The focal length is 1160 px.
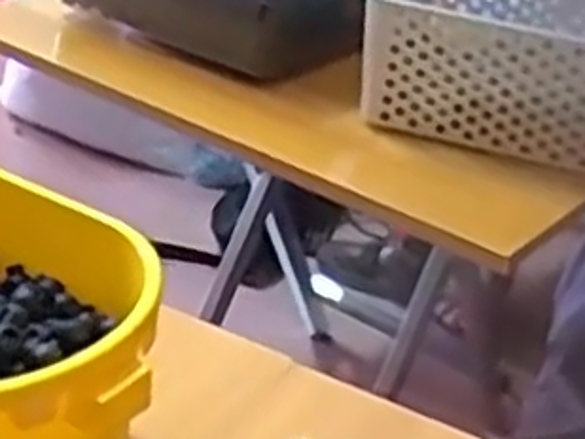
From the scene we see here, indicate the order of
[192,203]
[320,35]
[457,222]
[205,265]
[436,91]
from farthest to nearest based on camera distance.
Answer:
1. [192,203]
2. [205,265]
3. [320,35]
4. [436,91]
5. [457,222]

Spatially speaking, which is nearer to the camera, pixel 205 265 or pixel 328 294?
pixel 328 294

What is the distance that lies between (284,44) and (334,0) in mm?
85

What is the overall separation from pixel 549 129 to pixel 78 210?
0.466 metres

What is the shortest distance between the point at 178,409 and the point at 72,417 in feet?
0.498

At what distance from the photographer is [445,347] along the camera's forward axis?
1.495m

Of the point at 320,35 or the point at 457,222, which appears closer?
the point at 457,222

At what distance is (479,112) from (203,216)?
1.068m

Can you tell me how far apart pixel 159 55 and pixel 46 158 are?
3.495 feet

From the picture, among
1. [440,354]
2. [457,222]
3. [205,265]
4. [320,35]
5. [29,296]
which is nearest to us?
[29,296]

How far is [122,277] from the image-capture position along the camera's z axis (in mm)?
529

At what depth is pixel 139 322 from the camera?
1.530 ft

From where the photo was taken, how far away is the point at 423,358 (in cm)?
150.0

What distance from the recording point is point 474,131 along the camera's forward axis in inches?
36.25

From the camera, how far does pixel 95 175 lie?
2018 mm

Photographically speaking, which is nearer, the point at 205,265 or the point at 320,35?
the point at 320,35

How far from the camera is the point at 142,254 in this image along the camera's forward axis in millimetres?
514

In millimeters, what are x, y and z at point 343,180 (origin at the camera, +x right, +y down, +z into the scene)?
(38, -29, 857)

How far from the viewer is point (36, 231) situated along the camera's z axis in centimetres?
57.2

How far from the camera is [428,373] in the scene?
4.978 feet

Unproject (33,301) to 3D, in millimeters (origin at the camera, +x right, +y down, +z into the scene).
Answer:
(-119, 38, 530)

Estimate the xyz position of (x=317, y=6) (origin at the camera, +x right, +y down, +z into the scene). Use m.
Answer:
(0.022, -0.187, 1.013)

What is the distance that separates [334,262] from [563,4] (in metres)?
0.741
